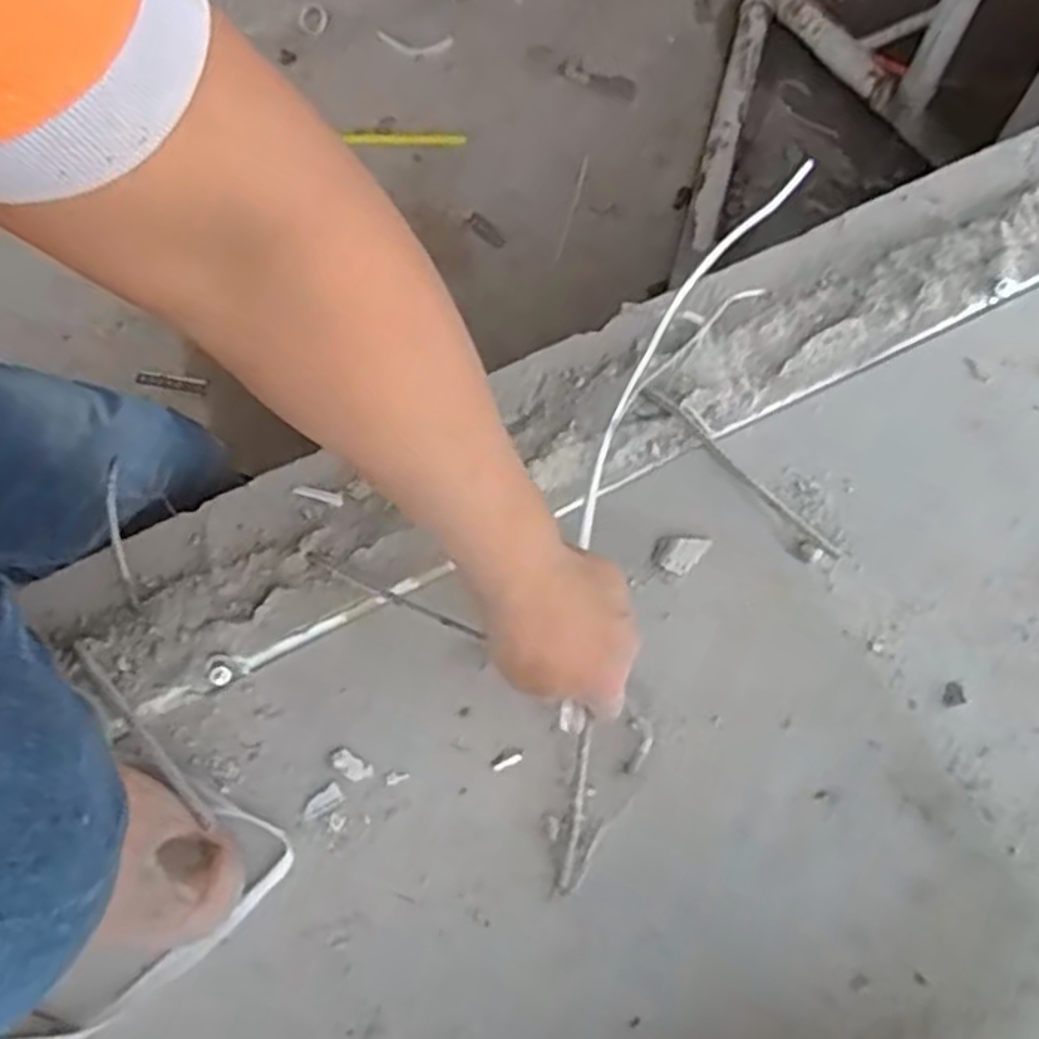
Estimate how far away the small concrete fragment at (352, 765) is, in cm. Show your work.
Opposite edges: (332, 752), (371, 778)
True span ≈ 3.1 cm
Span in the image = √((371 − 332)² + (778 − 752)²) = 47 px
Focal length ≈ 890 px
Distance = focal length × true span ÷ span in the image = 890 × 3.1 ÷ 47 = 58.7 cm
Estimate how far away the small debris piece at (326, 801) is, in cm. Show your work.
Opposite edges: (303, 820), (342, 791)
True span ≈ 3.1 cm
Span in the image = √((342 − 303)² + (820 − 791)²) = 49 px
Distance = focal length × true span ÷ span in the image = 890 × 3.1 ÷ 49 = 56.3 cm
